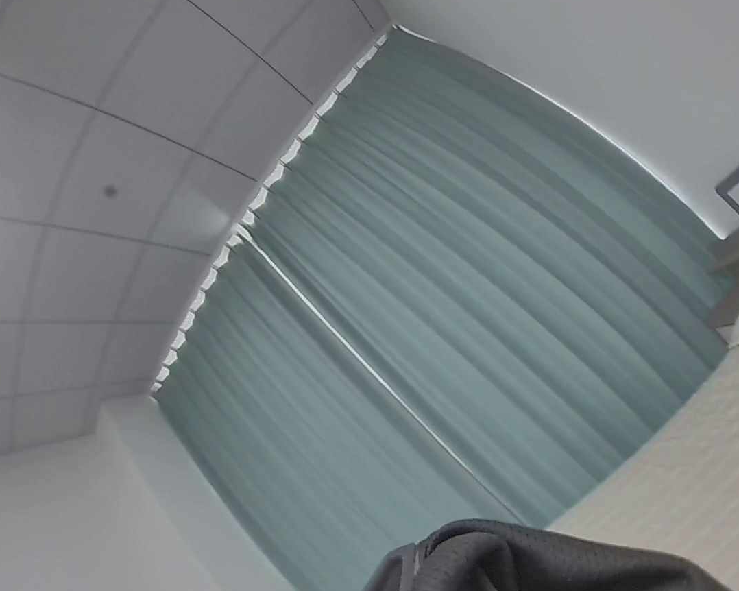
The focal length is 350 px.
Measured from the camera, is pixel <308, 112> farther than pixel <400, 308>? Yep
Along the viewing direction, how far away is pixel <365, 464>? About 1.9 meters.
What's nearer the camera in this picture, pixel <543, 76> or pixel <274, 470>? Pixel <543, 76>, by the look of it.
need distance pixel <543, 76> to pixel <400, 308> Roughly 1.4 meters in a straight line.
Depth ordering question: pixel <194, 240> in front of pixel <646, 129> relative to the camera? Nope
